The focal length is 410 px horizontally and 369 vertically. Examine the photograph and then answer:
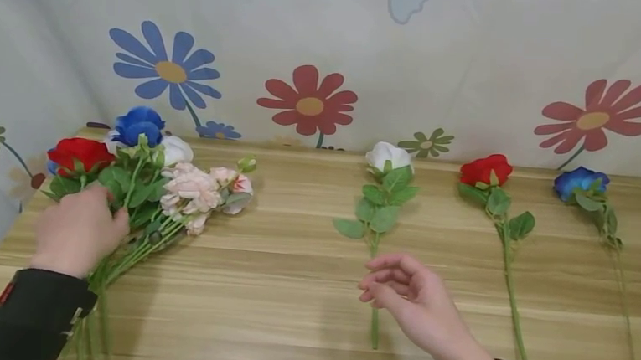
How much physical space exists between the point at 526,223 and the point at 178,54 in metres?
0.58

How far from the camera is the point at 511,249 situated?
597 millimetres

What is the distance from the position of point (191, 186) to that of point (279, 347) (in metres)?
0.26

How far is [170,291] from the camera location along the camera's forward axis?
0.53m

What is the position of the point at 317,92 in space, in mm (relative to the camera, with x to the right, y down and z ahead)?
(-4, -143, 618)

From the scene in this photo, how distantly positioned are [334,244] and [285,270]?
0.09 metres

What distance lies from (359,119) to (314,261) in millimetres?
263

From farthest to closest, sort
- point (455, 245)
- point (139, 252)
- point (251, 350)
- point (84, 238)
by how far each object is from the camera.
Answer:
point (455, 245) → point (139, 252) → point (251, 350) → point (84, 238)

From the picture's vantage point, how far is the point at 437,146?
0.70 m

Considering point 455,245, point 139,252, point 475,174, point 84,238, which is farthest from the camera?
point 475,174

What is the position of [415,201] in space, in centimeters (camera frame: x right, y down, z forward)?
(15.4, 3.9, 65.9)

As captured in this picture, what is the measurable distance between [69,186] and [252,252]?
0.28 metres

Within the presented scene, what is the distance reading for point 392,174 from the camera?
0.65 m

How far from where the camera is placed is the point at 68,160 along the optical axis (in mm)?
596

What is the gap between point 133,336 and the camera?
487 millimetres

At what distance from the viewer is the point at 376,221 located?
0.61 m

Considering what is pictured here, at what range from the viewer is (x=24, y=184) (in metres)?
0.66

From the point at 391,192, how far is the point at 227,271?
274 mm

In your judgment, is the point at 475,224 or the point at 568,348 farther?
the point at 475,224

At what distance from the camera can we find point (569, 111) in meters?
0.60

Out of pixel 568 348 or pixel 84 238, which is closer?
pixel 84 238

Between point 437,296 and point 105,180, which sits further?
point 105,180

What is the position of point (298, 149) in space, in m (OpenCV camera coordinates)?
(-0.038, -0.059, 0.736)
